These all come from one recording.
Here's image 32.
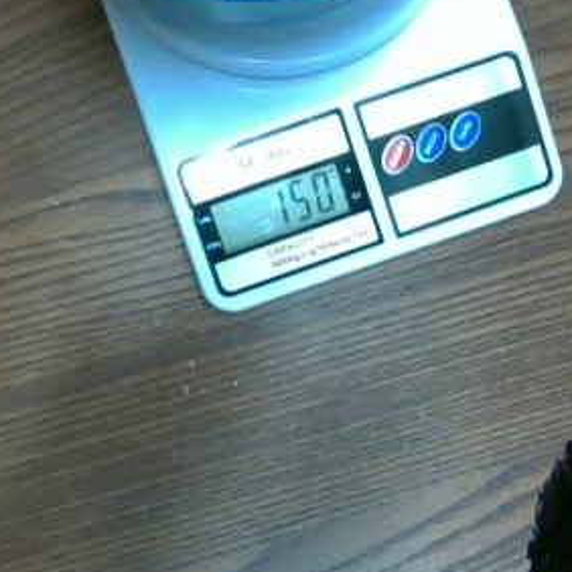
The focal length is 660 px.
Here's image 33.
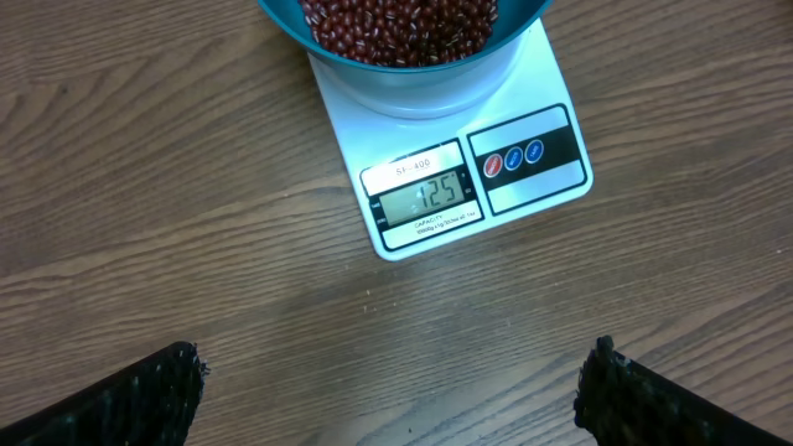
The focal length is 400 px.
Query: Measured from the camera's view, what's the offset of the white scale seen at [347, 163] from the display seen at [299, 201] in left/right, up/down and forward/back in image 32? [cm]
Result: 1.9 centimeters to the right, 1.5 centimeters up, 0.0 centimeters back
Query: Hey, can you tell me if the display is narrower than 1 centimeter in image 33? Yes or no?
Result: No
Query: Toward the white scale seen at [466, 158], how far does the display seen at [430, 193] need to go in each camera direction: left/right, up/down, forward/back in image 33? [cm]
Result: 2.3 centimeters to the right, 2.2 centimeters up, 0.0 centimeters back
